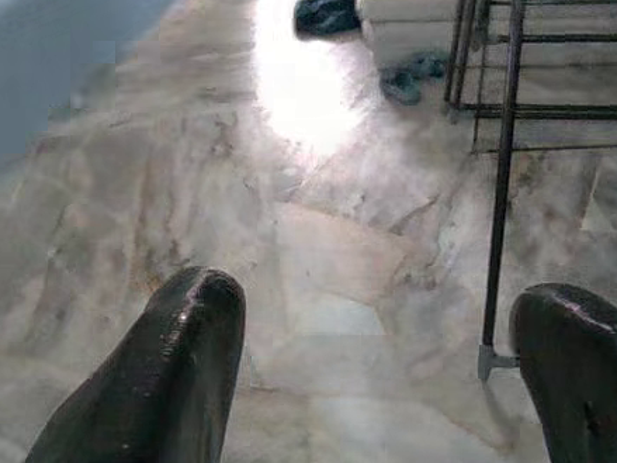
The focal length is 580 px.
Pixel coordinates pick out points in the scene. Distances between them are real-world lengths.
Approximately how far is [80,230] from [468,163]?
0.823 metres

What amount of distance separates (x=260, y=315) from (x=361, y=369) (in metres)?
0.204

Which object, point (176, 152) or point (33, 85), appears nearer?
point (33, 85)

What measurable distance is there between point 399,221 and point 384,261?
11.2 centimetres

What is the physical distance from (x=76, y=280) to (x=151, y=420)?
1.095 meters

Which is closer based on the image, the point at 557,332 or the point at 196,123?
the point at 557,332

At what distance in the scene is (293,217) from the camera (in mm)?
1158

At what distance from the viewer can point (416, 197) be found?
1166 mm

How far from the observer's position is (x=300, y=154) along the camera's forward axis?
1.316 metres

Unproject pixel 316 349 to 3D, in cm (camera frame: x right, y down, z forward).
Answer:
(1.4, 19.2, 91.4)

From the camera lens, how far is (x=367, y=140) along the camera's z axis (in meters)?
1.335

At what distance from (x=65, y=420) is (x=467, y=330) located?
0.906 meters

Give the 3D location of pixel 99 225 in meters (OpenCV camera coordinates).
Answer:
(-0.425, -0.010, 1.186)

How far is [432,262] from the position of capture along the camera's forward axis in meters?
1.027

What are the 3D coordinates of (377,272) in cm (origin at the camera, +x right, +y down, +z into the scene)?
(12.5, 7.4, 102.4)

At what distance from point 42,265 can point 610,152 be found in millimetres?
1194

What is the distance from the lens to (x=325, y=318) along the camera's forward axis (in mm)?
959

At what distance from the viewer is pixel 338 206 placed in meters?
1.171

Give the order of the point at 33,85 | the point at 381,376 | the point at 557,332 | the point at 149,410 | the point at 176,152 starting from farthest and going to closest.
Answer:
the point at 176,152 → the point at 381,376 → the point at 33,85 → the point at 557,332 → the point at 149,410

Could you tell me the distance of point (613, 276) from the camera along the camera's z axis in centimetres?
95.6

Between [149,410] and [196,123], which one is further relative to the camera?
[196,123]

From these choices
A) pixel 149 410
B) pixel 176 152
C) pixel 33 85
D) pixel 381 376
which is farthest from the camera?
pixel 176 152

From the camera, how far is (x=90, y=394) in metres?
0.065
